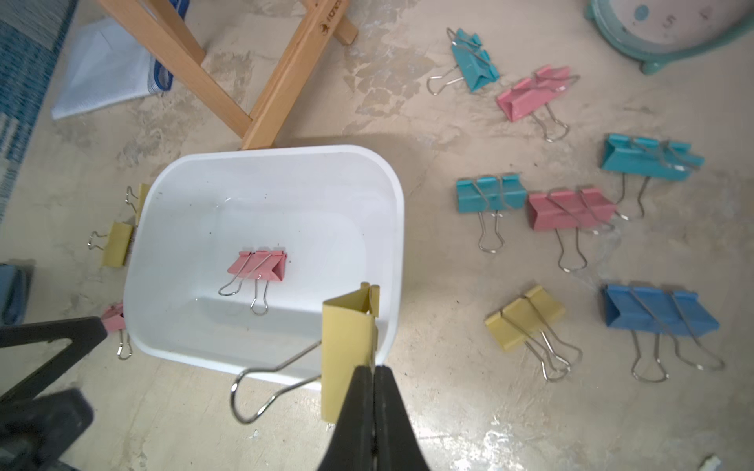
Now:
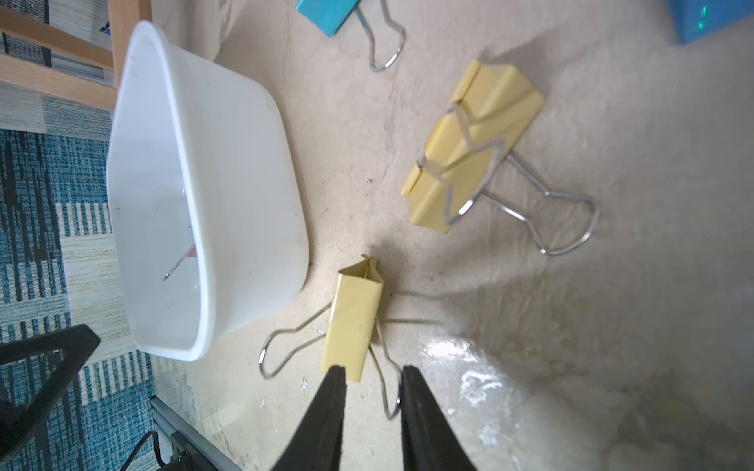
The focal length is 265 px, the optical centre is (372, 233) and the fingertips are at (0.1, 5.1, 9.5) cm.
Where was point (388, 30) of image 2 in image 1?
[495, 235]
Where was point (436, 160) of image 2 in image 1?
[508, 315]
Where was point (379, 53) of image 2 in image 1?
[485, 242]
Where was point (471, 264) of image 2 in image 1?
[508, 372]
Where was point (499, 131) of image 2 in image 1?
[543, 318]
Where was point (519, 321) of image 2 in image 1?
[526, 408]
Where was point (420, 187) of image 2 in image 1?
[496, 324]
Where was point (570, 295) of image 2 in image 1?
[551, 401]
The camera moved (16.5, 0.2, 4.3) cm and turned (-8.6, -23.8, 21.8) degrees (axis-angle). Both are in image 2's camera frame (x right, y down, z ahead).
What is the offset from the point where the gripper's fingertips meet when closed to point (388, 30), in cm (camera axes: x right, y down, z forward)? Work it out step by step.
In image 1: (495, 235)
Lens distortion: small
Without the rotation = (495, 235) rotated by (8.6, 23.8, -21.8) degrees = (655, 97)
Parallax in x = 655 − 388 = 267 px
Pixels from centre = 655 − 372 = 283 px
Depth = (focal length × move right − pixels from centre × move ahead) / parallax = (265 × 16.5 − 283 × 4.3) / 267 = (4372.5 − 1216.9) / 267 = 3155.6 / 267 = 11.8 cm
Right of the camera ≈ 0.8 cm
Down from the camera ≈ -8.4 cm
From the fingertips = (right, down, depth) − fingertips = (0.8, -8.4, 11.8) − (0.1, 5.1, 9.5) = (0.7, -13.5, 2.3) cm
Between the fingers? no
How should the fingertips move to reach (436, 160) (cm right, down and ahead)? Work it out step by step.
In image 1: (508, 315)
Lens distortion: small
Without the rotation = (508, 315) rotated by (8.6, 23.8, -21.8) degrees = (715, 194)
Parallax in x = 715 − 436 = 279 px
Pixels from centre = 715 − 372 = 343 px
Depth = (focal length × move right − pixels from centre × move ahead) / parallax = (265 × 16.5 − 343 × 4.3) / 279 = (4372.5 − 1474.9) / 279 = 2897.6 / 279 = 10.4 cm
Right of the camera ≈ 2.5 cm
Down from the camera ≈ -2.7 cm
From the fingertips = (right, down, depth) − fingertips = (2.5, -2.7, 10.4) − (0.1, 5.1, 9.5) = (2.4, -7.8, 0.9) cm
Between the fingers? no
